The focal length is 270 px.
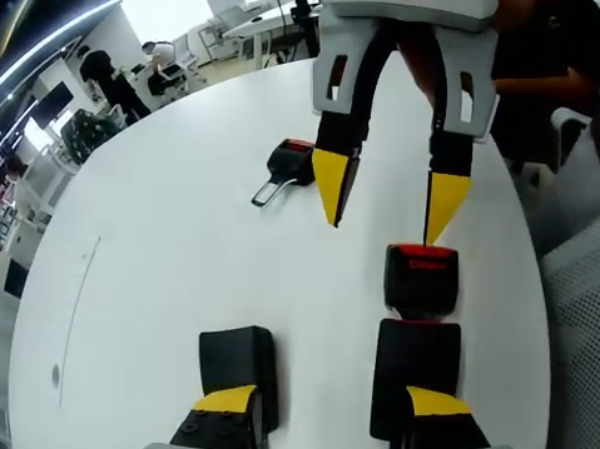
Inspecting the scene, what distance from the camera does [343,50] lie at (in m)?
0.13

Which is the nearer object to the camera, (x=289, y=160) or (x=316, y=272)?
(x=316, y=272)

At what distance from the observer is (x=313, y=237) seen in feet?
0.73

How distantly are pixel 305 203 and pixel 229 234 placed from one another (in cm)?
7.8

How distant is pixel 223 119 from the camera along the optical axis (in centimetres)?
40.4

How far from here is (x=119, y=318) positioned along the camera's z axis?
23.7 cm

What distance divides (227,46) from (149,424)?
4.14m

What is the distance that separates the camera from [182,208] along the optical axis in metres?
0.30

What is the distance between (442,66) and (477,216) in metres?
0.14

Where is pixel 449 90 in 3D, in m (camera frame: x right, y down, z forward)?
(0.072, -0.071, 0.107)

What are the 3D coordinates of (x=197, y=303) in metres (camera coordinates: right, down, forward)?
(-0.093, 0.067, 0.217)

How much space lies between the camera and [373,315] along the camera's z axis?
0.558 feet

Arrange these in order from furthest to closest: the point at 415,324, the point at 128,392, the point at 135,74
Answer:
the point at 135,74 > the point at 128,392 > the point at 415,324

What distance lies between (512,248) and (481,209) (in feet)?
0.15

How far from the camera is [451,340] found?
0.12 m

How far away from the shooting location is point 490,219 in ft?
0.60

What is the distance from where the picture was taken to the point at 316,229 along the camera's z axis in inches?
8.85

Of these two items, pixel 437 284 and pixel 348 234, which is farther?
pixel 348 234

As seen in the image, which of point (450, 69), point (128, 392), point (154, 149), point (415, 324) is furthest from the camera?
point (154, 149)

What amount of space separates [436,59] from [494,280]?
0.16 m

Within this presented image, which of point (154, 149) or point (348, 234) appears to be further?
point (154, 149)

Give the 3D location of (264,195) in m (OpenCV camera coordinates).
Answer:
(-0.035, -0.029, 0.259)

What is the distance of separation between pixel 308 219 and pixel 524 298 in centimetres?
19.2
